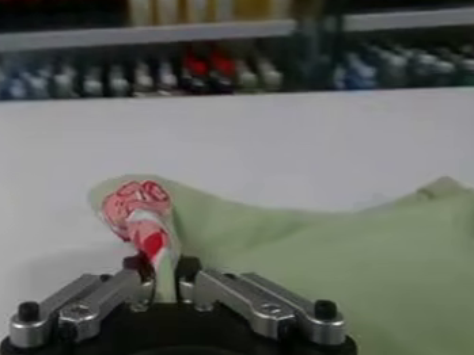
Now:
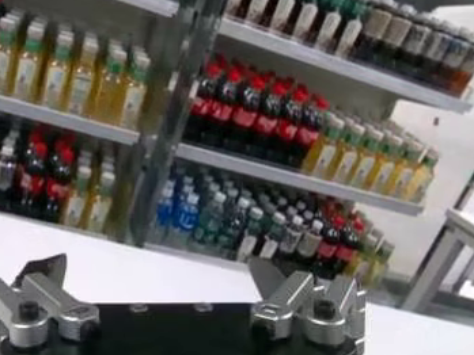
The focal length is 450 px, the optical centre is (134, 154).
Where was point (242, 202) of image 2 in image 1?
[425, 59]
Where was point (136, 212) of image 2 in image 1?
hidden
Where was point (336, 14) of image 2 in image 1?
out of view
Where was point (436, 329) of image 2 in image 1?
out of view
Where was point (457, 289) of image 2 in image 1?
out of view
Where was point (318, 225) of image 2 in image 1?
out of view
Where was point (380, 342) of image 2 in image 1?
out of view
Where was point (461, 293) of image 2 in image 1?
out of view
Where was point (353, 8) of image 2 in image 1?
out of view
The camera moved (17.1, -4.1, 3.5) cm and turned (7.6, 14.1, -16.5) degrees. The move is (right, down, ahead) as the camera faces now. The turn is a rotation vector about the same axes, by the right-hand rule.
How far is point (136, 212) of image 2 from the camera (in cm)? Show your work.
In image 1: hidden, so can't triangulate
Depth ≈ 126.3 cm
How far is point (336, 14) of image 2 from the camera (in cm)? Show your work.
In image 1: out of view, so can't triangulate
Depth ≈ 124.5 cm
